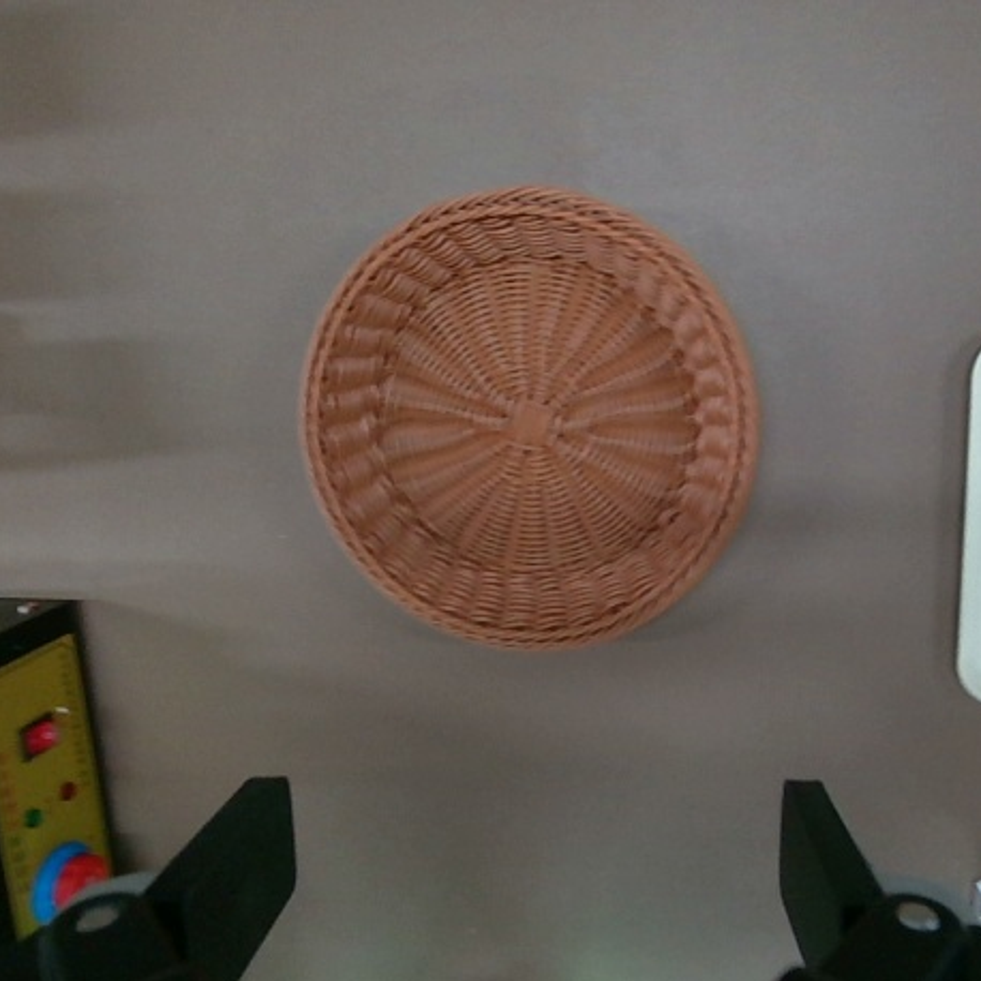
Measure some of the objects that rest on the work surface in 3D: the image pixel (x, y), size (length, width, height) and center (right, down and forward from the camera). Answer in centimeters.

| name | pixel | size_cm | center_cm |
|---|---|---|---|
| round wicker basket | [530, 416] | [28.3, 28.3, 6.1] | [2.7, -4.1, 55.5] |

